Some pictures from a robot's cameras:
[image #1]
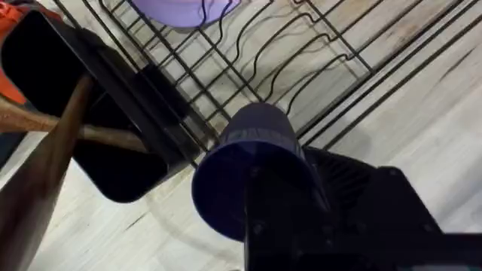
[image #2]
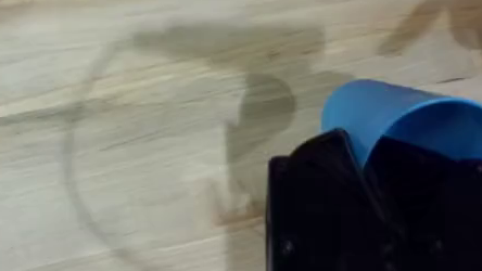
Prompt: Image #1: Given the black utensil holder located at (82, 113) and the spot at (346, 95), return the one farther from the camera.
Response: The spot at (346, 95) lies farther out.

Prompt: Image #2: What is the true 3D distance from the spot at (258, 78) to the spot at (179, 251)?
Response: About 17.6cm apart.

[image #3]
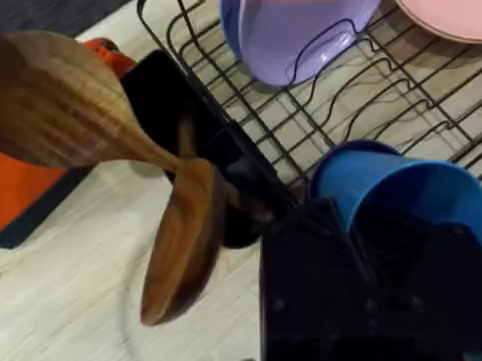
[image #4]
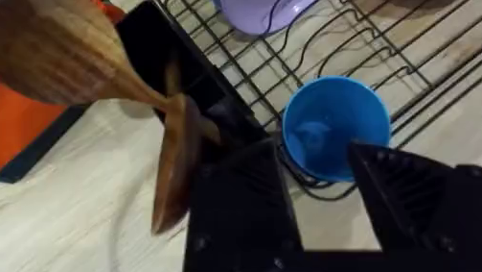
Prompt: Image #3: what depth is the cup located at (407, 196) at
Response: It's about 24.1cm away.

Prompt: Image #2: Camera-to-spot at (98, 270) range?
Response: Somewhere near 37.2cm.

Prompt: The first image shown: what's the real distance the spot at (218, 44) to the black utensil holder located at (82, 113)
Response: The distance is about 17.5cm.

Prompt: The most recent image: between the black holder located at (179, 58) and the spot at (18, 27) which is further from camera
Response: It's the black holder located at (179, 58).

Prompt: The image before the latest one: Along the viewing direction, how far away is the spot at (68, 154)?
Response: The depth is 21.2cm.

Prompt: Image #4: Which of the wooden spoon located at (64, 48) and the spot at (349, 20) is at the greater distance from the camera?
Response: The spot at (349, 20), I'd say.

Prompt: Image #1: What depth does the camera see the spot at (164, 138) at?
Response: It's roughly 21.5cm from the lens.

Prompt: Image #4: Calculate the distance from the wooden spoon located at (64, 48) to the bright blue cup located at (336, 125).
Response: Approximately 23.4cm.

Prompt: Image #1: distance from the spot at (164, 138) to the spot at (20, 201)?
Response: Roughly 11.2cm.

